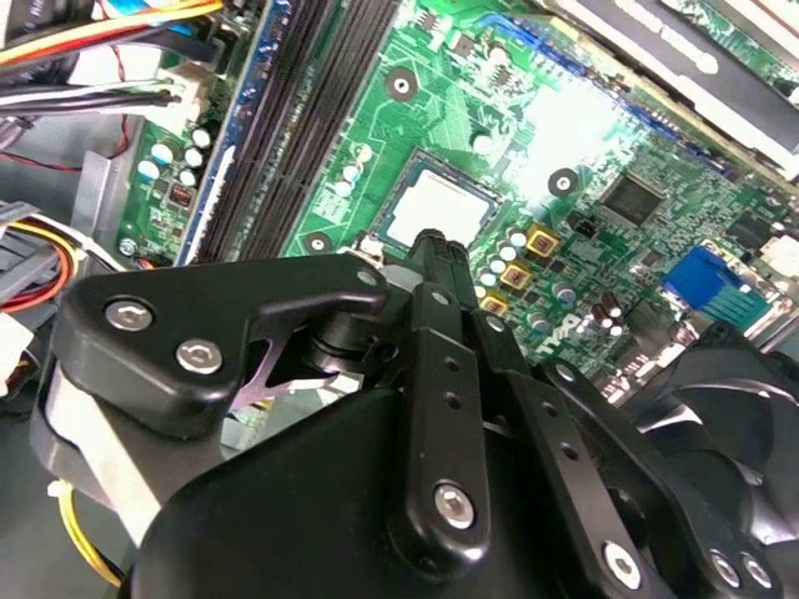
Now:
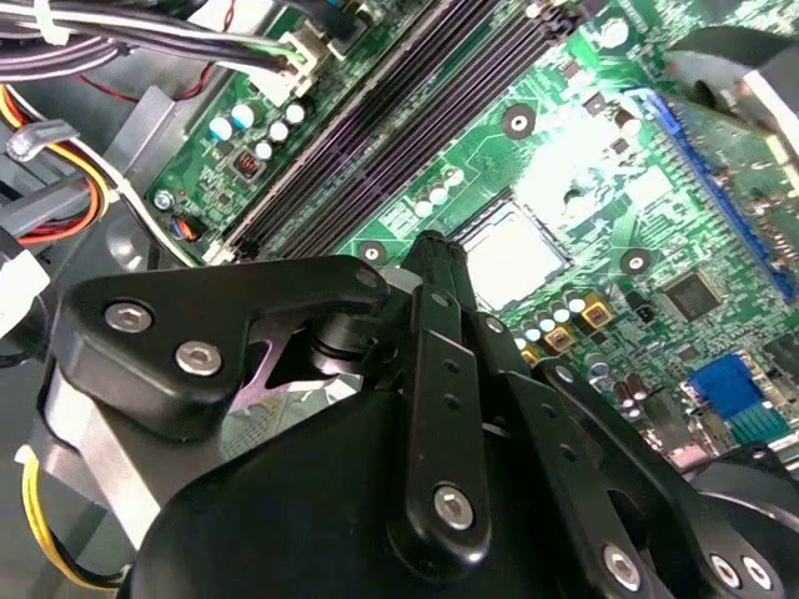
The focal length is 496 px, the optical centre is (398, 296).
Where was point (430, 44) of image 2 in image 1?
[293, 40]
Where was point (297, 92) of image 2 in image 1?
[192, 118]
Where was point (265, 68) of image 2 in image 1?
[151, 104]
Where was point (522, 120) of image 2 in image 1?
[403, 82]
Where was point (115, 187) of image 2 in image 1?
[80, 246]
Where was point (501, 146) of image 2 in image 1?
[394, 111]
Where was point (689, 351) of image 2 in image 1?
[652, 255]
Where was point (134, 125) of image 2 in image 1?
[85, 190]
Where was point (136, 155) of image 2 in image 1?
[96, 215]
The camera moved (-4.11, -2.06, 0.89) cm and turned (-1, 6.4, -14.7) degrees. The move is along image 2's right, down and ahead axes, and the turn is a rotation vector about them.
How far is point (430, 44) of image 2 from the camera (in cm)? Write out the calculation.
In image 1: (293, 40)
Lens distortion: small
Without the rotation = (293, 40) rotated by (1, -6.4, 14.7) degrees = (306, -3)
Shift in x = 306 - 430 = -124 px
Pixels from centre = 306 - 398 = -92 px
Depth = (focal length · move right - pixels from centre · move ahead) / shift = (496 · (-4.11) - (-92) · 0.89) / (-124) = (-2038.56 - (-81.88)) / (-124) = -1956.68 / (-124) = 15.8 cm
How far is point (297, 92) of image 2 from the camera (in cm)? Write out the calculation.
In image 1: (192, 118)
Lens distortion: small
Without the rotation = (192, 118) rotated by (1, -6.4, 14.7) degrees = (180, 43)
Shift in x = 180 - 297 = -117 px
Pixels from centre = 180 - 398 = -218 px
Depth = (focal length · move right - pixels from centre · move ahead) / shift = (496 · (-4.11) - (-218) · 0.89) / (-117) = (-2038.56 - (-194.02)) / (-117) = -1844.54 / (-117) = 15.8 cm
